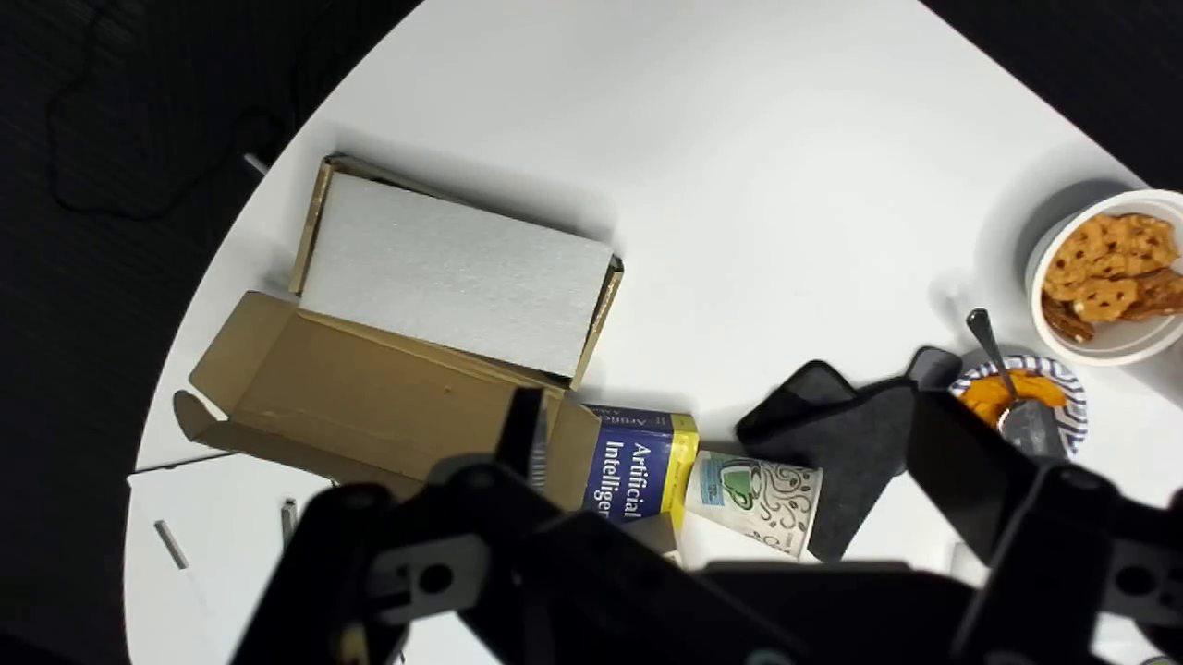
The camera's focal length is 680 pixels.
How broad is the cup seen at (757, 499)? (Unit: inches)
2.8 in.
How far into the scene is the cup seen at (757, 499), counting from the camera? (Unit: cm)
61.2 cm.
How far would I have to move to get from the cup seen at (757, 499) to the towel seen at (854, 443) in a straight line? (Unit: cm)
12.0 cm.
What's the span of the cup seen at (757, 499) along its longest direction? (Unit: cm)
11.8 cm.
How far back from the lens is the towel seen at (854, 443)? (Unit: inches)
25.7 in.
